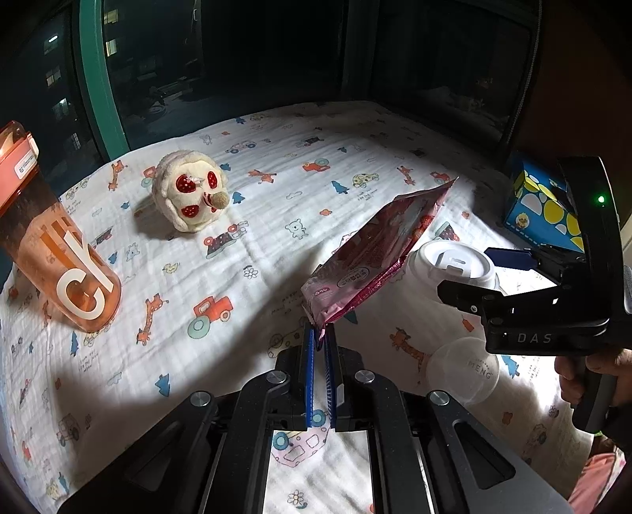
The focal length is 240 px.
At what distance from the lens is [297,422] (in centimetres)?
6.6

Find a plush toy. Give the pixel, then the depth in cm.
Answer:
(190, 194), 20.1 cm

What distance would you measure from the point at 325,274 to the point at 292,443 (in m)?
0.12

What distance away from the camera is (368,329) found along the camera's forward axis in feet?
0.61

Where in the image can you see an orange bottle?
(51, 245)

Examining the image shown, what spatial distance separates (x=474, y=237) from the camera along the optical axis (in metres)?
0.26

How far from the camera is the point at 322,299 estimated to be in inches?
4.99

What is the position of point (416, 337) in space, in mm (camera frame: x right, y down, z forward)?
(83, 56, 183)

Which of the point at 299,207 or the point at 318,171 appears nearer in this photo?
the point at 299,207

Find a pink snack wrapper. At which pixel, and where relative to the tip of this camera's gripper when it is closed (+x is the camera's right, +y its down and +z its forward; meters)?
(375, 253), offset (0.032, -0.043, -0.004)

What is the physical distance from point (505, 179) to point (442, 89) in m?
0.28

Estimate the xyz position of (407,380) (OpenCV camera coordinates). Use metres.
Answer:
(0.069, 0.085, 0.161)

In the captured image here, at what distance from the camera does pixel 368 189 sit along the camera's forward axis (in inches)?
11.76

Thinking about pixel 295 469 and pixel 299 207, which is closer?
pixel 295 469

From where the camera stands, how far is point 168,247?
0.23 metres

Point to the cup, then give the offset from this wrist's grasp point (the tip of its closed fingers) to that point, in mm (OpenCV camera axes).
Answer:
(454,265), offset (117, -38, 50)

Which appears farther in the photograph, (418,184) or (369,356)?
(418,184)

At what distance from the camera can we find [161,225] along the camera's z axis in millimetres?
253

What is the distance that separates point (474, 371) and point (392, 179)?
0.27 metres

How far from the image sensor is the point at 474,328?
185 millimetres

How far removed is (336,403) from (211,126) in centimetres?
47.9
